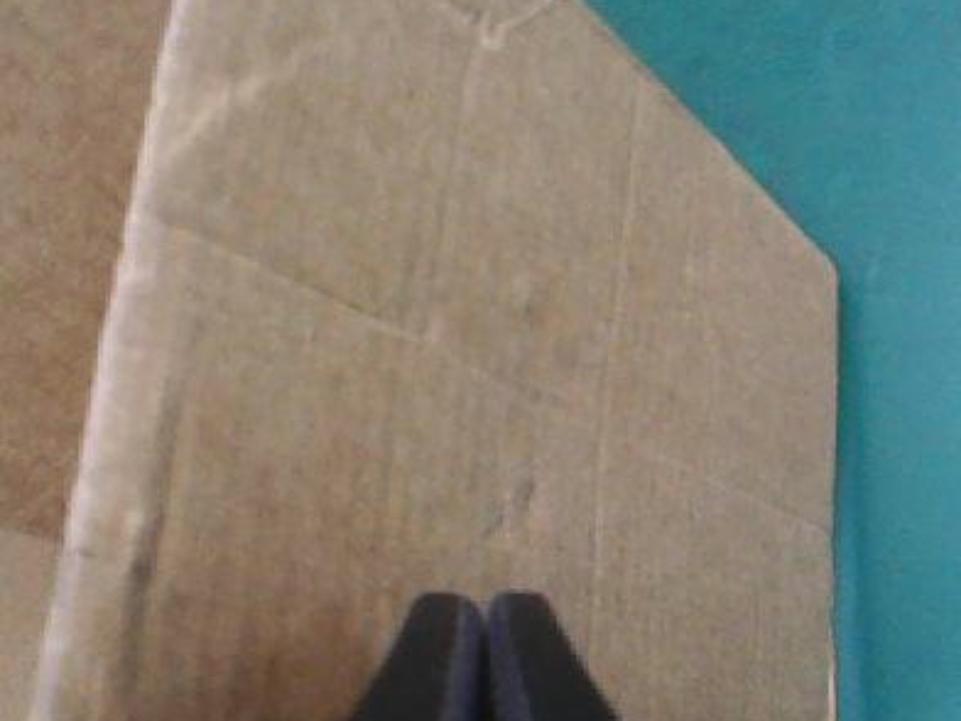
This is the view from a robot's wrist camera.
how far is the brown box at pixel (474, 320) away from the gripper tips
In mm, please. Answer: 44
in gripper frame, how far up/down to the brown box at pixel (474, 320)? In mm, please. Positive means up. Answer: 27
